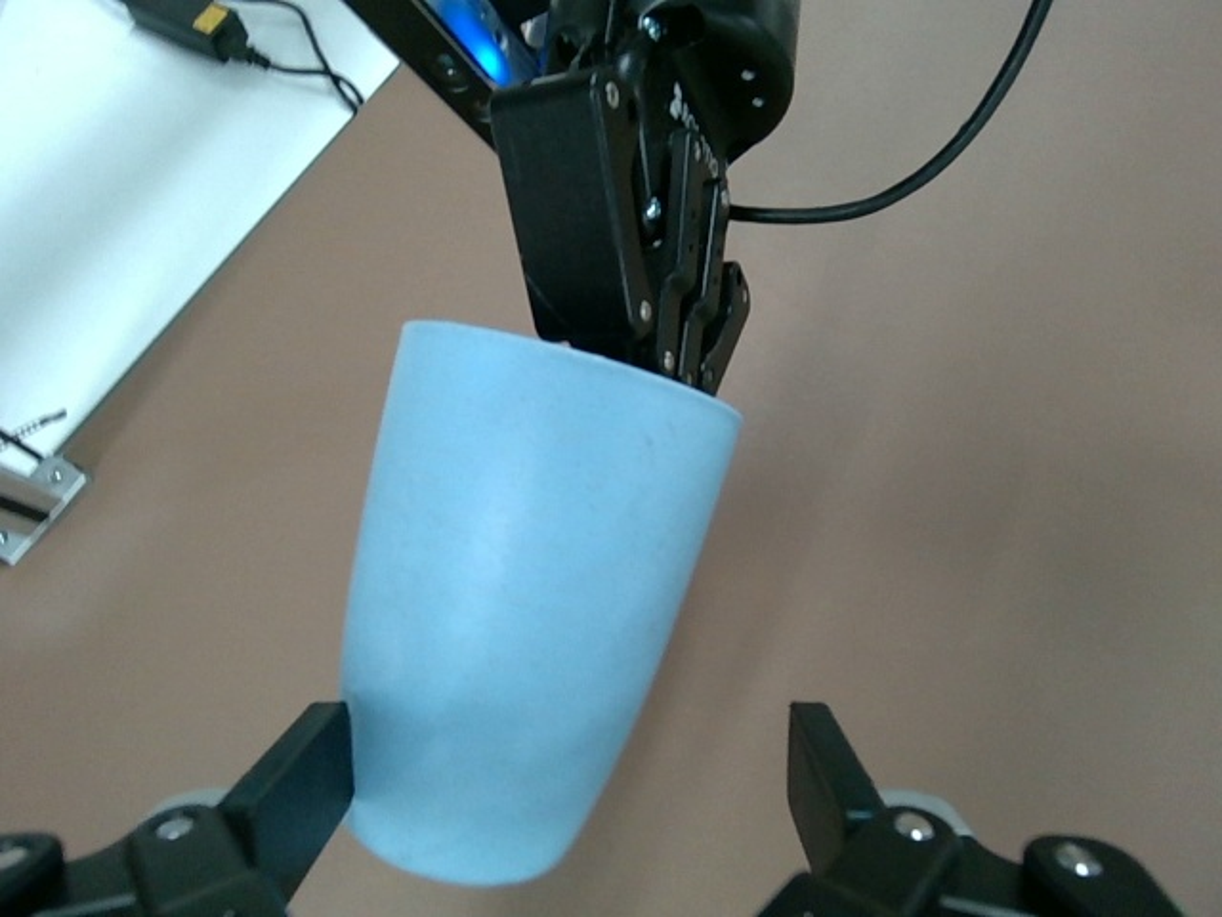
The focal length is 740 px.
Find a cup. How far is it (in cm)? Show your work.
Location: (545, 478)
Edges: (446, 879), (577, 352)
Size in the image = √((577 - 446)² + (879 - 352)²) = 543 px
Actual size ≈ 11.6 cm
Distance from the camera = focal length · actual size / size in the image = 740 · 11.6 / 543 = 15.8 cm
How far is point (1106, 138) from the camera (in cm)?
69.3
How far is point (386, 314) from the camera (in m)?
0.615
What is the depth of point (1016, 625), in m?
0.544
